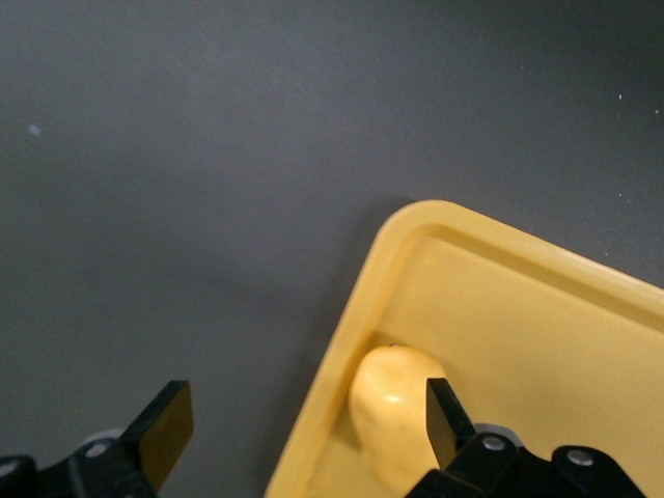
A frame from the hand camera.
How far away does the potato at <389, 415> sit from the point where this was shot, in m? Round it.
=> That's 0.24 m.
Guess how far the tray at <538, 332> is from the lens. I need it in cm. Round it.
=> 27 cm.
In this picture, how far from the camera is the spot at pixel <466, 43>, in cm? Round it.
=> Its depth is about 26 cm.
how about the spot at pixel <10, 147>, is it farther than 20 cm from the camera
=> Yep
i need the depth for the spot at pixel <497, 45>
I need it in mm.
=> 253 mm or so.
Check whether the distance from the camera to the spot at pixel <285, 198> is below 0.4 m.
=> Yep
